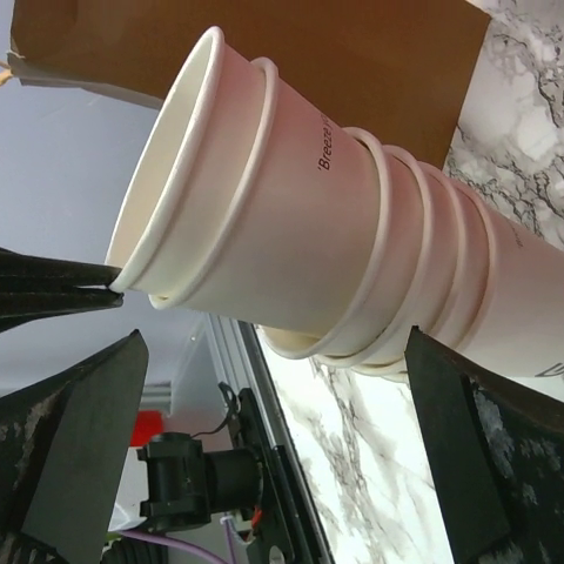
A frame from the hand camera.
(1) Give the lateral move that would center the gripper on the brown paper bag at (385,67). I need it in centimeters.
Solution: 6.5 centimeters right.
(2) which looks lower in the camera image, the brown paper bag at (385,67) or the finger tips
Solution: In the camera image, the finger tips appear lower than the brown paper bag at (385,67).
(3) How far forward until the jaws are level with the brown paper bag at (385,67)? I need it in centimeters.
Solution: Close to 20.4 centimeters.
